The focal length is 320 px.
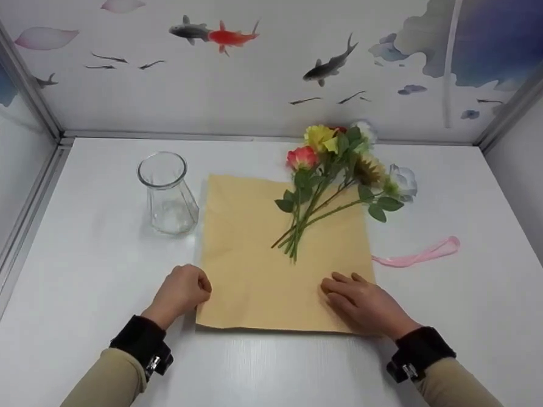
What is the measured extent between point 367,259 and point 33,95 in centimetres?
89.7

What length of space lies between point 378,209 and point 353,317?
0.970ft

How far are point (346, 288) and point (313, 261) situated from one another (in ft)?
0.350

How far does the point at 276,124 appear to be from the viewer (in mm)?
896

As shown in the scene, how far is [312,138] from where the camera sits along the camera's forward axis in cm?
82.8

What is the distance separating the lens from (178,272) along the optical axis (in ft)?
1.782

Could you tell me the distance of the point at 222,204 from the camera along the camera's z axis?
73.8 centimetres

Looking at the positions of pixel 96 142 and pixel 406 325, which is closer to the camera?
pixel 406 325

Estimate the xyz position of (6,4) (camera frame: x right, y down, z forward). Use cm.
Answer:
(-55.2, -41.6, 62.5)

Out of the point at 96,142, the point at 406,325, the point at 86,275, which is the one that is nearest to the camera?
the point at 406,325

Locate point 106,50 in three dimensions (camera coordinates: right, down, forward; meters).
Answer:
(-0.375, -0.347, 0.703)

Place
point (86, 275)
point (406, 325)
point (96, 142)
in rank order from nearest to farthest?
point (406, 325) < point (86, 275) < point (96, 142)

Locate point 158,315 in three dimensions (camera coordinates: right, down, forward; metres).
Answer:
(-0.166, 0.165, 0.459)

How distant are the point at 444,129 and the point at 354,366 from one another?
27.18 inches

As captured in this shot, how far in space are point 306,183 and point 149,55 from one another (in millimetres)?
471

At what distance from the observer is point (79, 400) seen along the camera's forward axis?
35.4 centimetres

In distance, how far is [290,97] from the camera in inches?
32.92

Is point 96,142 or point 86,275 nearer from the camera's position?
point 86,275

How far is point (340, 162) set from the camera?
0.811 m

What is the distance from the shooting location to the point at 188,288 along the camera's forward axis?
519mm

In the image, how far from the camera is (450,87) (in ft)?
2.750

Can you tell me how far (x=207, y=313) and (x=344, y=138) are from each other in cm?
51.8
